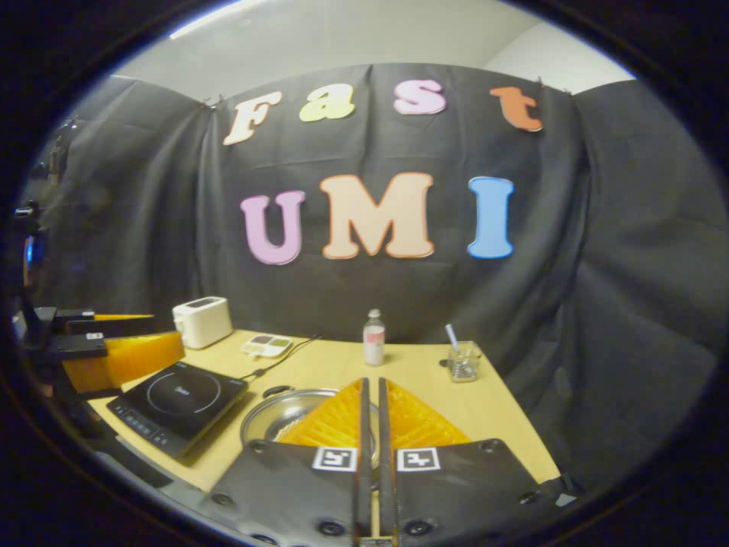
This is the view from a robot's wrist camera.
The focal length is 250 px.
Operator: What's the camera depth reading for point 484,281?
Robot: 77.7 cm
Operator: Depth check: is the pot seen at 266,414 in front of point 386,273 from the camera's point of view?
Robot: yes
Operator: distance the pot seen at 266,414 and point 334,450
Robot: 43.7 cm
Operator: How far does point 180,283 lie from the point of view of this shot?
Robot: 85.4 cm
